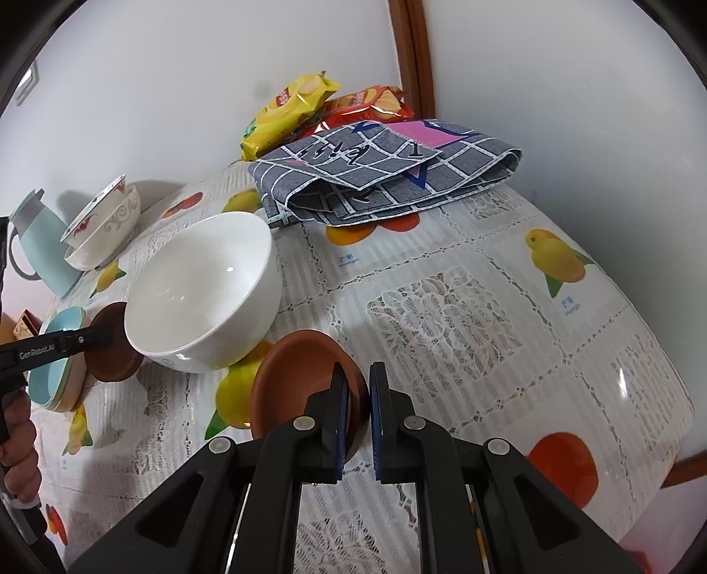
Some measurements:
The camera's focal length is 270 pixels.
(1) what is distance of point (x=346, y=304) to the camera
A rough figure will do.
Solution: 7 in.
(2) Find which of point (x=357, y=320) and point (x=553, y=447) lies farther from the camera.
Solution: Point (x=357, y=320).
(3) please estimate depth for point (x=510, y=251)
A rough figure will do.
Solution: 7 in.
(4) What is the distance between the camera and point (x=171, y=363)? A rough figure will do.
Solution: 5 in.
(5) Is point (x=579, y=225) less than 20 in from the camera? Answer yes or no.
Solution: Yes.
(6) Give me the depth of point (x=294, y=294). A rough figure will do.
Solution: 8 in.
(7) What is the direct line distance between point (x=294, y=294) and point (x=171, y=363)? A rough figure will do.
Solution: 4 in.
